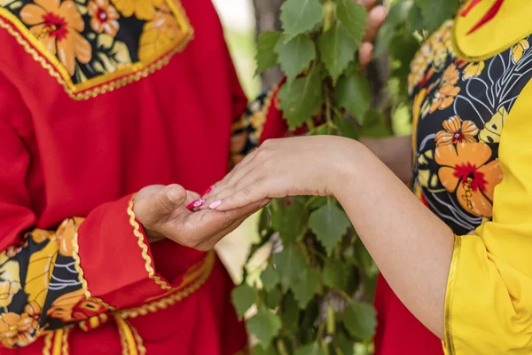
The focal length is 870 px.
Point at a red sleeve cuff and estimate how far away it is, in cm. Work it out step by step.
Location: (117, 256)
Opposite edges: (99, 206), (132, 304)
Span in pixels = √((132 − 99)² + (304 − 206)²) = 103 px
True span ≈ 10.8 cm
Depth = focal length × true span / span in pixels = 870 × 10.8 / 103 = 91.2 cm
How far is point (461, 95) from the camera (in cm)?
88.4
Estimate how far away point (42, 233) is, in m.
0.927
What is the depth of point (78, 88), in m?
0.929
